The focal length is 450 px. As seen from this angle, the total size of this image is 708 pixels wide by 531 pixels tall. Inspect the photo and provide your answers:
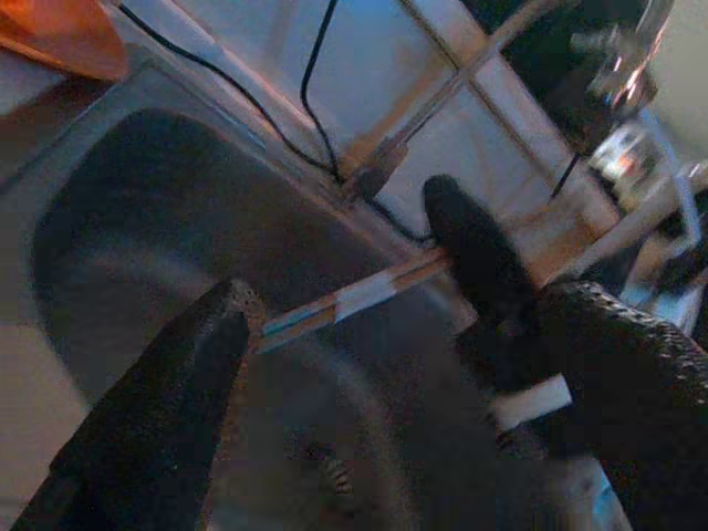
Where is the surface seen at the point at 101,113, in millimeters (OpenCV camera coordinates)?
(-157, -94, 273)

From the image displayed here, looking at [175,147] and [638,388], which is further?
[175,147]

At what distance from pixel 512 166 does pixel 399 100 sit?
0.628ft

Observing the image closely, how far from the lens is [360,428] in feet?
1.784

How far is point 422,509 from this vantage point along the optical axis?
46.9 centimetres

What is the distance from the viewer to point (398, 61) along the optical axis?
1.583 feet

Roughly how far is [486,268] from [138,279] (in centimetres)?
34.7

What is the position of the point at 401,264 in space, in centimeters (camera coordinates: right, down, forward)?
(2.1, 0.0, 20.9)

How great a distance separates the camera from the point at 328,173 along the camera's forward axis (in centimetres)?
50.8

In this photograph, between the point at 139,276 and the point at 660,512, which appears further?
the point at 139,276

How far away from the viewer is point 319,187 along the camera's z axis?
0.486 metres

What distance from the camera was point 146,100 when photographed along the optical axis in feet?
1.074

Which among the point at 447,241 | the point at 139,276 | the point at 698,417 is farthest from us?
the point at 139,276

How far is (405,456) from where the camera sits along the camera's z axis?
0.518 meters

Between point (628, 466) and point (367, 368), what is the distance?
51.8 cm

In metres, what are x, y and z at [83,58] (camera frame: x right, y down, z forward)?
(-0.170, -0.129, 0.276)

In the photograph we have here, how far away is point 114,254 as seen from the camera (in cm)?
40.3

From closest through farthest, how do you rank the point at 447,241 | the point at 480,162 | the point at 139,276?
the point at 447,241 → the point at 139,276 → the point at 480,162

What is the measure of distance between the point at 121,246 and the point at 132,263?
0.020 metres

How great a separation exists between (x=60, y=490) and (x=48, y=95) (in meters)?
0.253

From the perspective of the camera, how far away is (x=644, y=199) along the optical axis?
0.522 meters

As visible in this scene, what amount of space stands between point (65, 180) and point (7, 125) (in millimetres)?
33

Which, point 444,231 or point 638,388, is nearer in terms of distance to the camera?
point 638,388
